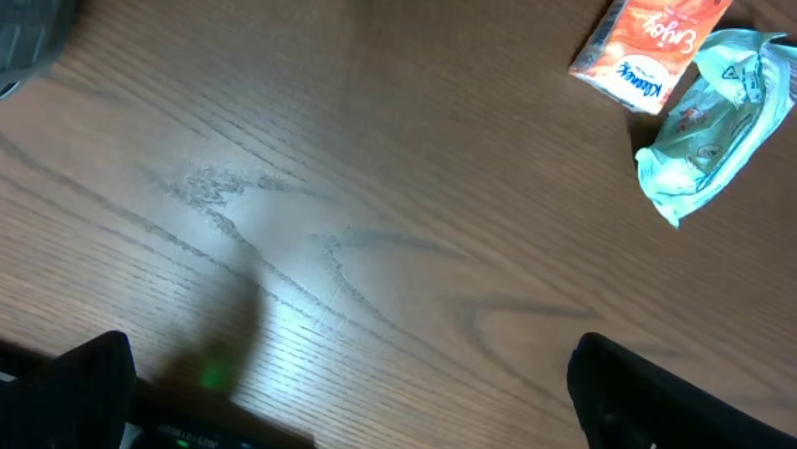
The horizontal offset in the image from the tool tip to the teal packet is 8.9 in right.
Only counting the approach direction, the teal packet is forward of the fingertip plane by 7.5 in.
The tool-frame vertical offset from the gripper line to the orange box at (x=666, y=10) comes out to 2.1 in up.
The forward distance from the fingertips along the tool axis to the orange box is 7.9 in.
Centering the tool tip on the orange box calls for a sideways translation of 7.0 in right.
